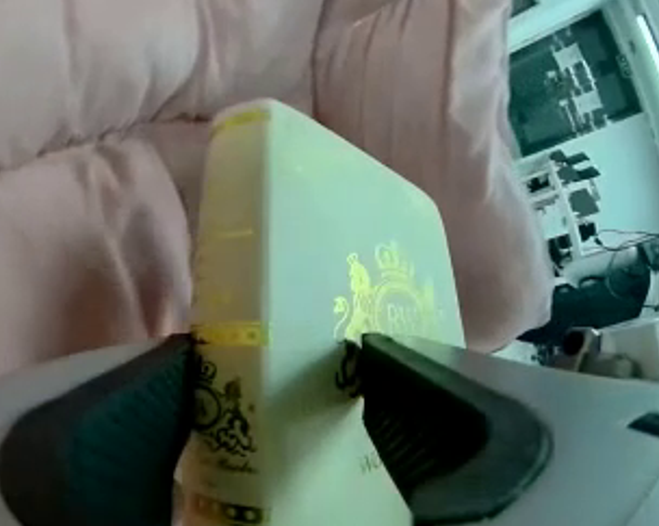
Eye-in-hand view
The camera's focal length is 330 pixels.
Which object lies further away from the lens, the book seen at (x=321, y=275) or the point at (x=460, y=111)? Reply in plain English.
In terms of distance to the camera, between the book seen at (x=321, y=275) and the point at (x=460, y=111) the larger belongs to the point at (x=460, y=111).
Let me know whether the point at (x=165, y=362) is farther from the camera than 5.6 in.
No
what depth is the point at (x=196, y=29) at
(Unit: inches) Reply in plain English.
By my estimate, the point at (x=196, y=29) is 6.8 in from the camera.
